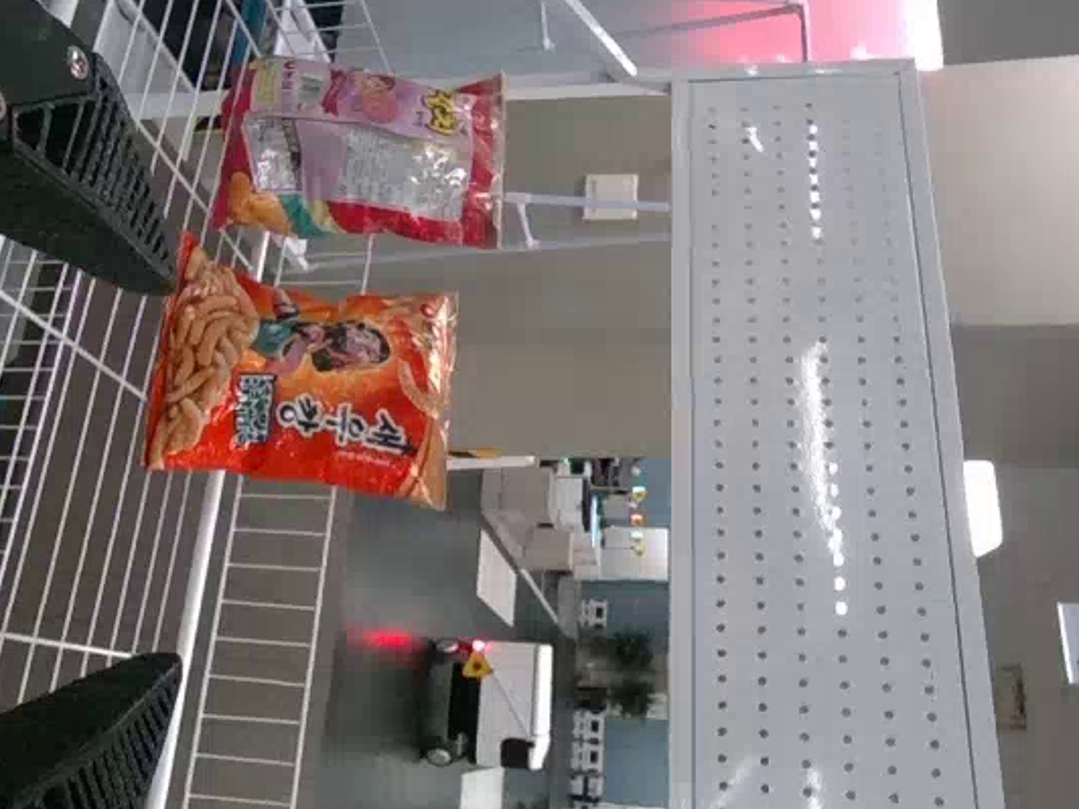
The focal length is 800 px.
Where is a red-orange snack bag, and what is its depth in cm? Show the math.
Position in the image: (280, 384)
Edge pixels: (158, 351), (450, 391)
Size in the image = sqrt((450 - 158)^2 + (391 - 351)^2) = 295 px
Actual size ≈ 20.1 cm
Depth = focal length * actual size / size in the image = 800 * 20.1 / 295 = 54.5 cm
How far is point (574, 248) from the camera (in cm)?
176.5
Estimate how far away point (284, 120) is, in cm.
59.8
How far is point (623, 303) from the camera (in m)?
1.701
